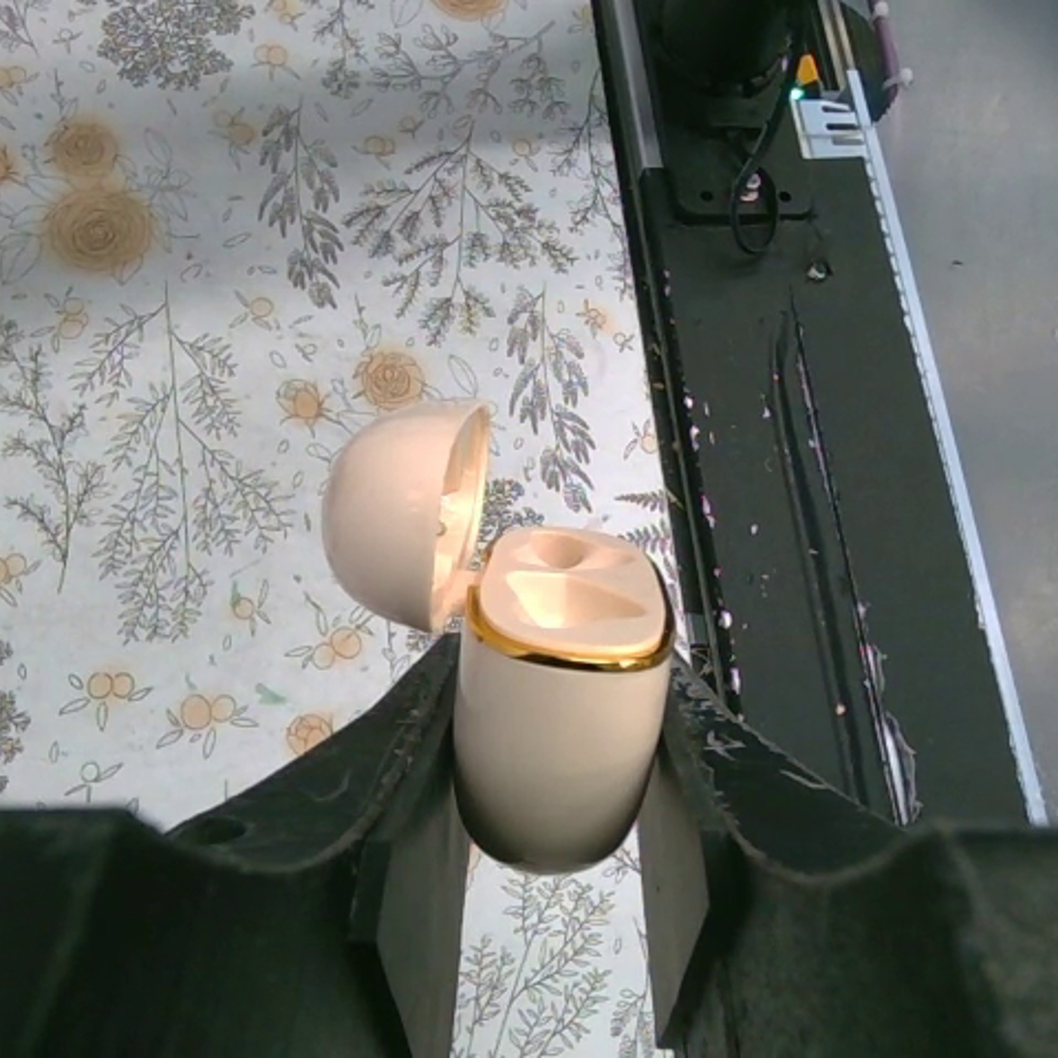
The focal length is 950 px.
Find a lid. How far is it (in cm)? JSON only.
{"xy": [404, 512], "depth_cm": 9.1}
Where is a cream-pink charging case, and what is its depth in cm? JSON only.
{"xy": [563, 684], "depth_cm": 9.1}
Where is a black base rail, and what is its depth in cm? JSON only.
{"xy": [754, 397], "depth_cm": 43.5}
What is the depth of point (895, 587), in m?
0.418
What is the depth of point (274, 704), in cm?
36.3
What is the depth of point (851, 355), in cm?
44.9
